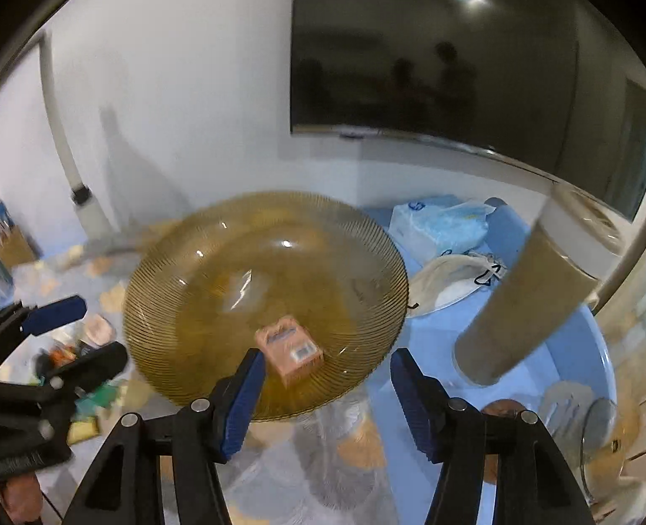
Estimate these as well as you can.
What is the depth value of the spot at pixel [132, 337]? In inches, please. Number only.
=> 6.7
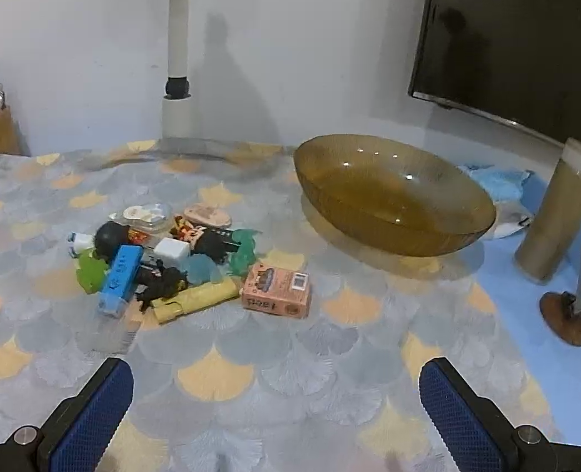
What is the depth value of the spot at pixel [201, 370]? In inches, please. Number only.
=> 9.5
